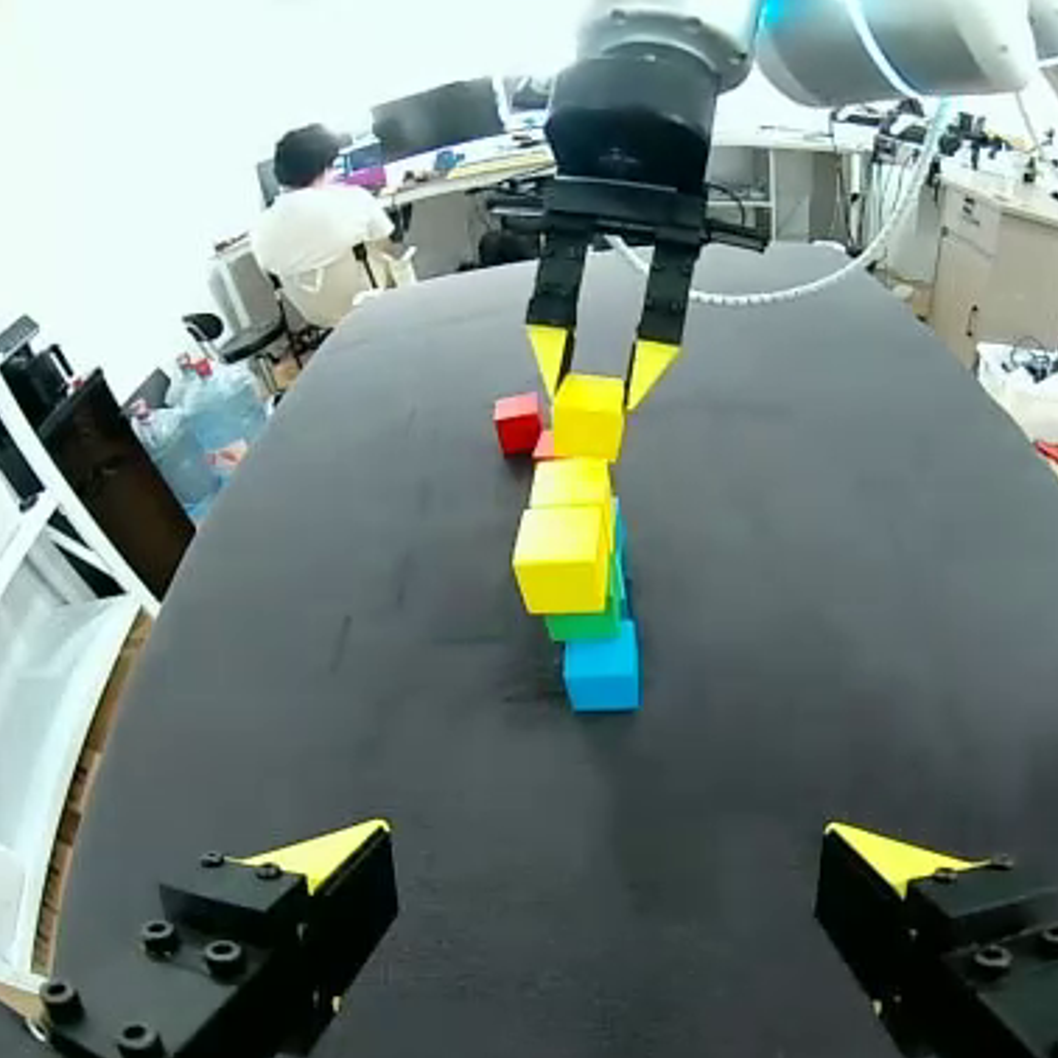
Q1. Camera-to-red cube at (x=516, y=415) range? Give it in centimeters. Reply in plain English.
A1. Looks like 38.2 cm.

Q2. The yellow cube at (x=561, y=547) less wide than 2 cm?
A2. No.

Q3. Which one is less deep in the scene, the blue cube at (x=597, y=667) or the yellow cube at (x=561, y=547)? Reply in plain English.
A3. The yellow cube is nearer the lens.

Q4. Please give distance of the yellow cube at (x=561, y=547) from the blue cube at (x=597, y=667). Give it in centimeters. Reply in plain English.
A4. Just about 6.1 cm.

